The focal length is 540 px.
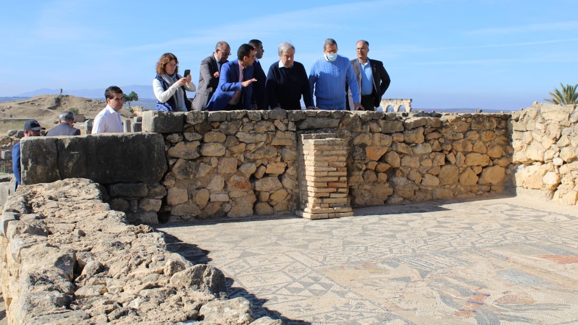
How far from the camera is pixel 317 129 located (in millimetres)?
7672

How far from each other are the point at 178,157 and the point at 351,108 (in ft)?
9.52

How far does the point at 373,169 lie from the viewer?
321 inches

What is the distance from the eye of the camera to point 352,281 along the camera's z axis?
179 inches

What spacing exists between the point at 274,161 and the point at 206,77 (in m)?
1.59

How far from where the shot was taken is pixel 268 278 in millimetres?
4656

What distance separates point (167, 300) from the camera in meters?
2.96

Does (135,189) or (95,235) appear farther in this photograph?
(135,189)

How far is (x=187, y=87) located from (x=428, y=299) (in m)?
4.49

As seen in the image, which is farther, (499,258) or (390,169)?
(390,169)

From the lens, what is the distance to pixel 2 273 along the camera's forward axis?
16.4ft

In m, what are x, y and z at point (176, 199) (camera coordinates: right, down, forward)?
(-1.48, 0.49, 7.12)

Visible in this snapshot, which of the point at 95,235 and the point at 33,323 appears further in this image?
the point at 95,235

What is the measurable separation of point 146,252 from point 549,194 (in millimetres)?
6609

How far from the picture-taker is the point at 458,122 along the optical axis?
851 centimetres

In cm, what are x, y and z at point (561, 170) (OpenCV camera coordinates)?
(400, 12, 796)

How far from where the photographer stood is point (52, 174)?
6340mm

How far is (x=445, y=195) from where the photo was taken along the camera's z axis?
8547mm

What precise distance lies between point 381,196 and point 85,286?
5.71m

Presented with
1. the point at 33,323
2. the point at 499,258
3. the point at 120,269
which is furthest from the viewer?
the point at 499,258

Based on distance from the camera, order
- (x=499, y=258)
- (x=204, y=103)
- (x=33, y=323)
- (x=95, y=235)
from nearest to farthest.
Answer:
(x=33, y=323)
(x=95, y=235)
(x=499, y=258)
(x=204, y=103)

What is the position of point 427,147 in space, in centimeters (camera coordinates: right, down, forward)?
(214, -23, 834)

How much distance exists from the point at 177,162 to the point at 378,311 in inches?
157
